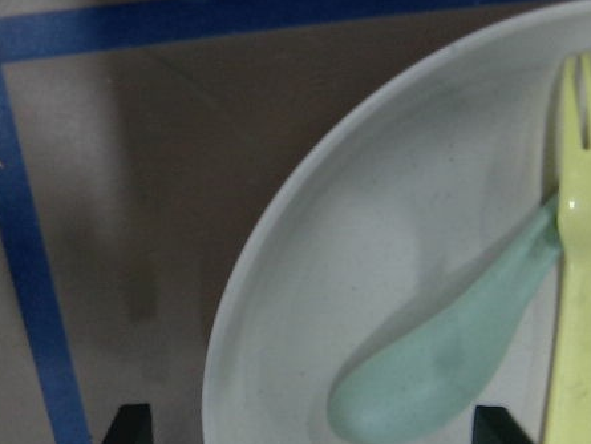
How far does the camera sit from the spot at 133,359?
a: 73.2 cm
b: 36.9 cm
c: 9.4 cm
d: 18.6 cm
d: 18.6 cm

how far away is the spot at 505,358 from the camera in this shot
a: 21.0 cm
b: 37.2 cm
a: 21.0 cm

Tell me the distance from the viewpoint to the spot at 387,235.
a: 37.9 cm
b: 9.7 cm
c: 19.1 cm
c: 19.1 cm

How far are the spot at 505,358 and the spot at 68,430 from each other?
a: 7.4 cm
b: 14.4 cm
b: 14.4 cm

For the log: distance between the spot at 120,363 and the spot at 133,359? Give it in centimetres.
0.4 cm.

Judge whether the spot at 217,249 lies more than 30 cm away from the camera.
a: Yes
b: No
b: No

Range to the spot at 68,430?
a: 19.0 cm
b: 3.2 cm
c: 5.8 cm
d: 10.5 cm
a: 19.0 cm

